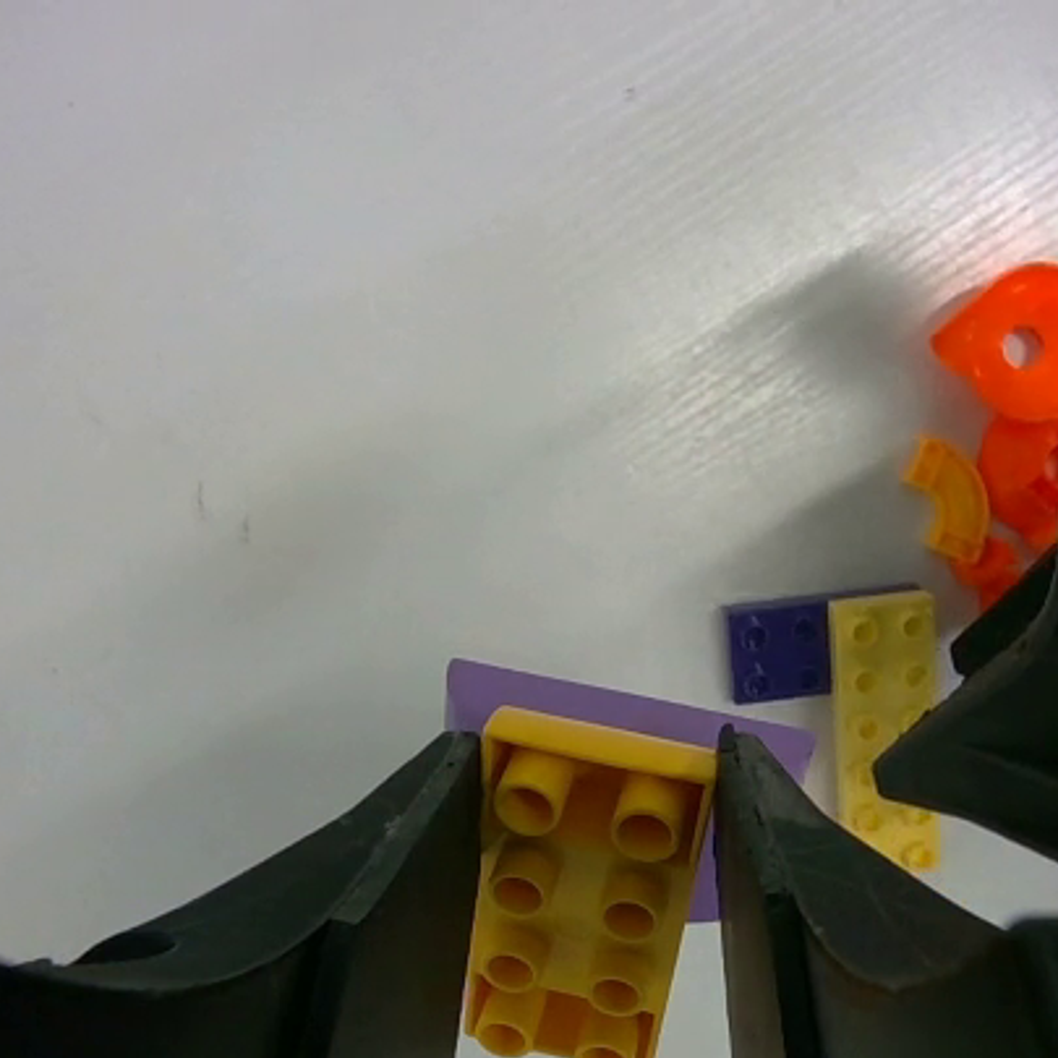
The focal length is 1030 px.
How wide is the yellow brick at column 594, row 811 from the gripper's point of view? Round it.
0.03 m wide.
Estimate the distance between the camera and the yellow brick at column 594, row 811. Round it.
Around 0.14 m.
